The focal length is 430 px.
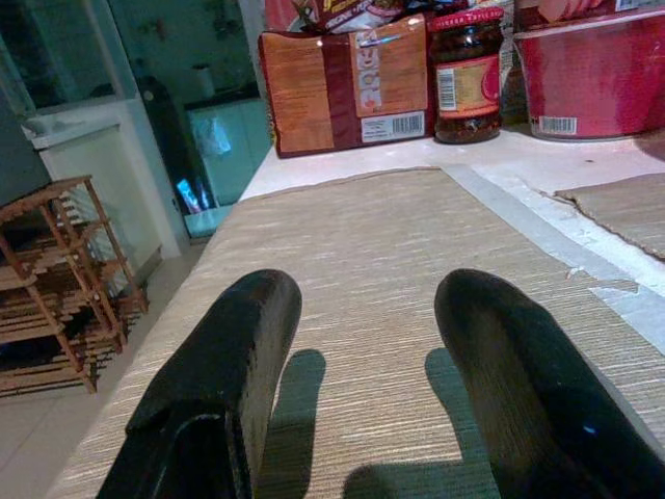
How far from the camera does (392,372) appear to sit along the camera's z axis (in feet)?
0.450

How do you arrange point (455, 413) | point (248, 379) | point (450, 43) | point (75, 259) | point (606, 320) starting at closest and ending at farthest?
point (248, 379) → point (455, 413) → point (606, 320) → point (450, 43) → point (75, 259)

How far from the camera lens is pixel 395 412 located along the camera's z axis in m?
0.122

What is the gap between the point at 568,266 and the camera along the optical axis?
0.175m

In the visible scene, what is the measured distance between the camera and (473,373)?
0.302 ft

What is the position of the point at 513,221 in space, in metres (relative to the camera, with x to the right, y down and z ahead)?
(0.096, -0.013, 0.223)

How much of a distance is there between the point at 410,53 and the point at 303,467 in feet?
1.267

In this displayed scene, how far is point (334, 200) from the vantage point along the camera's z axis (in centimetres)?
30.7

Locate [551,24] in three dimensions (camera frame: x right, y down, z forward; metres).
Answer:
(0.174, -0.179, 0.330)

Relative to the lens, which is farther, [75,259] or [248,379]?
[75,259]

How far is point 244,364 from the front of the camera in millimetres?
66

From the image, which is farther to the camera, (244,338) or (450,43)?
(450,43)

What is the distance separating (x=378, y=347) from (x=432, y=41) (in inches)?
12.82

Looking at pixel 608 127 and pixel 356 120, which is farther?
pixel 356 120

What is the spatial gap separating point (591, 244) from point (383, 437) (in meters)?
0.138

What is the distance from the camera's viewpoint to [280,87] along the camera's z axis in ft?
1.402

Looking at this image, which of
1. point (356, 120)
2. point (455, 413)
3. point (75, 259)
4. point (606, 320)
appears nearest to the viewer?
point (455, 413)

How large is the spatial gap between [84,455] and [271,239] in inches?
6.10

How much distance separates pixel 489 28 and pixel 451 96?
0.061 metres

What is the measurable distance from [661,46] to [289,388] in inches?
13.62

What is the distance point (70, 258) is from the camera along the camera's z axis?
1280 mm

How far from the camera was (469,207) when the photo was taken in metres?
0.252

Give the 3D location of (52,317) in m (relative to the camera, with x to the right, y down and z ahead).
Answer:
(-0.825, 0.209, 1.197)
